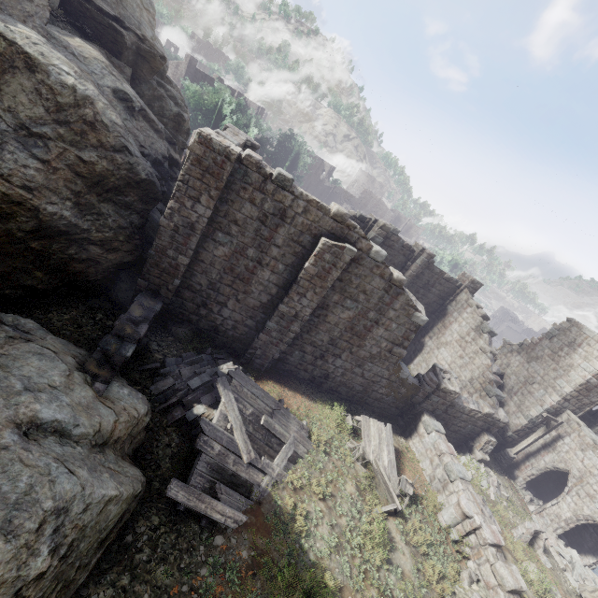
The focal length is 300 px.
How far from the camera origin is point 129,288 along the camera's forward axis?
38.5 feet

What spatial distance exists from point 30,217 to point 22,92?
3096 mm

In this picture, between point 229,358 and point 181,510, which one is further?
point 229,358

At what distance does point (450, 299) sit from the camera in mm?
23438

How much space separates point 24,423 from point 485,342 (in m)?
22.2

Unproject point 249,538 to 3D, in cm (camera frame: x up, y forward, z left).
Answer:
(-608, 759, 125)

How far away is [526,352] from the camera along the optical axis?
72.4ft

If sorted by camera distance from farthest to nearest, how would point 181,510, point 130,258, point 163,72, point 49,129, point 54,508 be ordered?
point 163,72 > point 130,258 > point 49,129 > point 181,510 > point 54,508

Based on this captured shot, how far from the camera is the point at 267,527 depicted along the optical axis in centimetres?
805

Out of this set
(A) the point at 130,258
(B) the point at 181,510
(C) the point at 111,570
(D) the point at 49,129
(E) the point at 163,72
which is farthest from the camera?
(E) the point at 163,72

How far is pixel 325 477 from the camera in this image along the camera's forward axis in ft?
34.5

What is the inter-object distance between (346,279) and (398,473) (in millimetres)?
8662

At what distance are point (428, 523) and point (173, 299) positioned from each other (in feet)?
43.2

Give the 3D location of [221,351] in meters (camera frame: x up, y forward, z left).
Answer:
(-2.27, 12.85, 3.31)

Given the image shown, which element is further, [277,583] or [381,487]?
[381,487]

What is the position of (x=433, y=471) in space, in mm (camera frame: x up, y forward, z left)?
(-7824, 13570, -6085)

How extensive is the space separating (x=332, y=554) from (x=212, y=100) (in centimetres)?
4455

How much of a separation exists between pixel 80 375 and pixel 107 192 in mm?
5778

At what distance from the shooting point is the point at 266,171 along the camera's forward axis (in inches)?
382

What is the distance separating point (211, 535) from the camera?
23.5 feet

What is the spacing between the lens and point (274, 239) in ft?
35.6

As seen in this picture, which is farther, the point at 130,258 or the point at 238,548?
the point at 130,258

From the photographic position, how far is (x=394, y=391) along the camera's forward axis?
15266 mm
